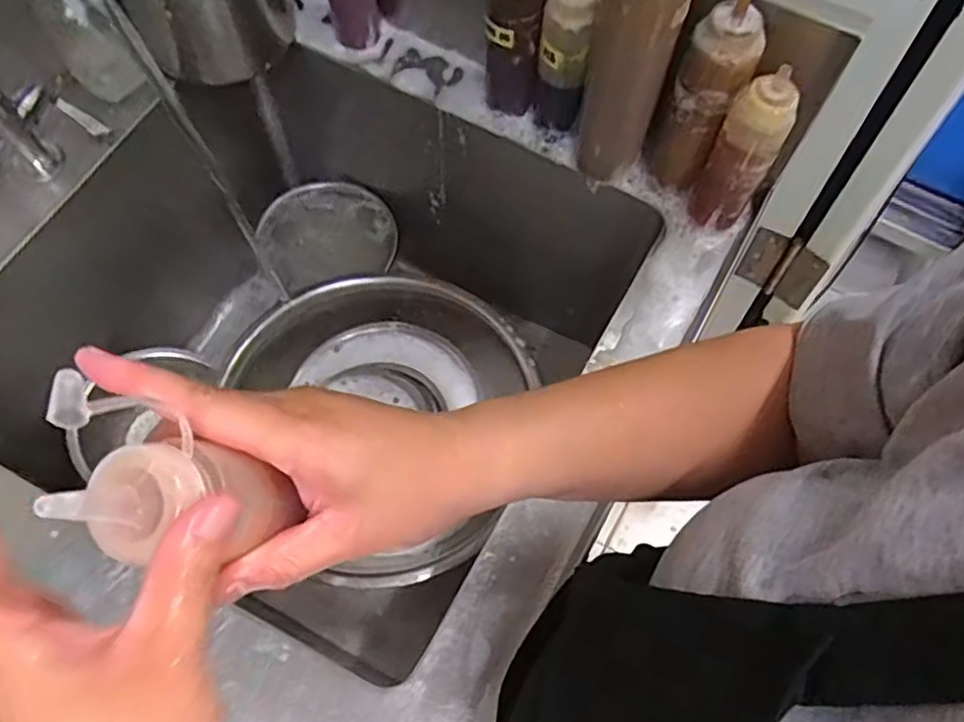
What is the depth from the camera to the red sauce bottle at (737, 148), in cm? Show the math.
Opposite edges: (786, 66), (706, 228)
Physical size parallel to the image plane ≈ 15.5 cm
Size in the image = √((786 − 706)² + (228 − 66)²) = 181 px
Focal length ≈ 680 px
Distance from the camera = focal length × physical size ÷ size in the image = 680 × 15.5 ÷ 181 = 58.2 cm
